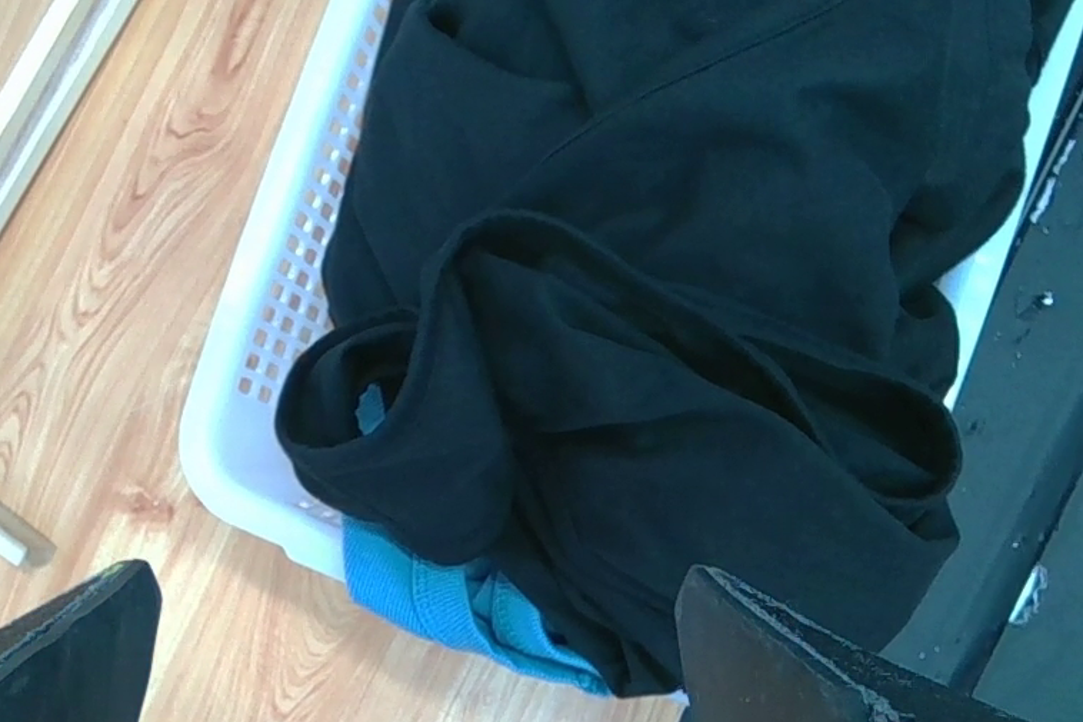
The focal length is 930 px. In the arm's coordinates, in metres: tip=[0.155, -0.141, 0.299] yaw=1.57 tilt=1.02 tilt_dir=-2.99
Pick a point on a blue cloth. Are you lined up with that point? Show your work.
Blue cloth: at (462, 606)
Where the gripper would land if lowered straight down: (542, 594)
Error right in the image ≈ -0.028 m
Error up in the image ≈ -0.005 m
Image right, in the arm's axes = (cos(yaw), sin(yaw)) = (cos(1.57), sin(1.57)) = (0.001, 1.000)
Image up, in the arm's axes = (-sin(yaw), cos(yaw)) = (-1.000, 0.001)
Move = error right × image right + error up × image up = -0.028 × (0.001, 1.000) + (-0.005) × (-1.000, 0.001) = (0.005, -0.028) m
Goal = tip + move = (0.155, -0.141) + (0.005, -0.028) = (0.160, -0.169) m
Distance to move = √(0.005² + (-0.028)²) = 0.028 m
Lined up (within 0.02 m)? 0.028 ≥ 0.02, so no
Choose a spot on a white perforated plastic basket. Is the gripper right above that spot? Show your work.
White perforated plastic basket: at (272, 303)
Where the gripper would land if lowered straight down: (542, 594)
Error right in the image ≈ -0.116 m
Error up in the image ≈ 0.119 m
Image right, in the arm's axes = (cos(yaw), sin(yaw)) = (cos(1.57), sin(1.57)) = (0.001, 1.000)
Image up, in the arm's axes = (-sin(yaw), cos(yaw)) = (-1.000, 0.001)
Move = error right × image right + error up × image up = -0.116 × (0.001, 1.000) + 0.119 × (-1.000, 0.001) = (-0.119, -0.116) m
Goal = tip + move = (0.155, -0.141) + (-0.119, -0.116) = (0.036, -0.257) m
Distance to move = √((-0.119)² + (-0.116)²) = 0.166 m
Lined up (within 0.02 m)? 0.166 ≥ 0.02, so no
